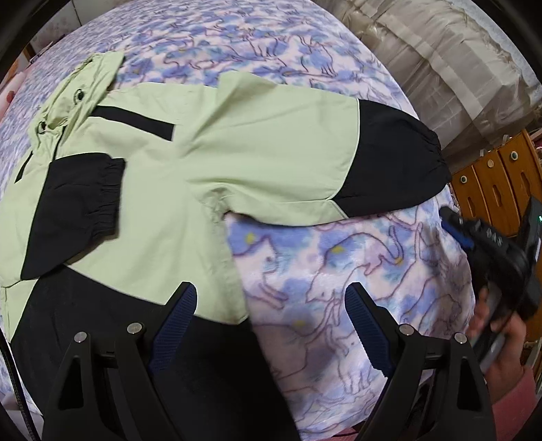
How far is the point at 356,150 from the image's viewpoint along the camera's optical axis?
260 mm

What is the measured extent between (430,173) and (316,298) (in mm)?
267

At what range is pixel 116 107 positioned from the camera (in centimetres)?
24.1

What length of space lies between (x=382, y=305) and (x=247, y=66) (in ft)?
1.384

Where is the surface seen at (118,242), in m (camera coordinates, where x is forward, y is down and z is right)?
(0.204, 0.025, -0.182)

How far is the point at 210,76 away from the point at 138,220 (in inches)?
10.13

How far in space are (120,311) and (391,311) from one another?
32.5cm

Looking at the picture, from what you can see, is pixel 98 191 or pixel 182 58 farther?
pixel 182 58

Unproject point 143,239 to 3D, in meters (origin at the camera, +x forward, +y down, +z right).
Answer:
(0.207, 0.020, -0.144)

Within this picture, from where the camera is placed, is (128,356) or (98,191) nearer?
(128,356)

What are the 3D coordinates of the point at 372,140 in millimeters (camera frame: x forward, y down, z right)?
(268, -117, 148)

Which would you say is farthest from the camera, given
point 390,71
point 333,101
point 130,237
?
point 390,71

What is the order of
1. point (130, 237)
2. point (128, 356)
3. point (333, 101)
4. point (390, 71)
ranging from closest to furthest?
point (128, 356)
point (130, 237)
point (333, 101)
point (390, 71)

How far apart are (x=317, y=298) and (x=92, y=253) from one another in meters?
0.283

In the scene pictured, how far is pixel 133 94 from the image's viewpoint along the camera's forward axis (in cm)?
25.2

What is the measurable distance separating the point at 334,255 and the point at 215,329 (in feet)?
0.516

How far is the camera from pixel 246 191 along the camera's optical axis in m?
0.220

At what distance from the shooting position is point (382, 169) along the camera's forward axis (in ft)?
0.845

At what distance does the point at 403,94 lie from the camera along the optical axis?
32.9cm

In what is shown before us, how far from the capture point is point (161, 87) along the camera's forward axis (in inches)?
10.30

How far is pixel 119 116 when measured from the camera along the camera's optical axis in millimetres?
237

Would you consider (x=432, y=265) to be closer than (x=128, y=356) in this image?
No

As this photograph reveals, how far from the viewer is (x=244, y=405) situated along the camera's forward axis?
0.161 m
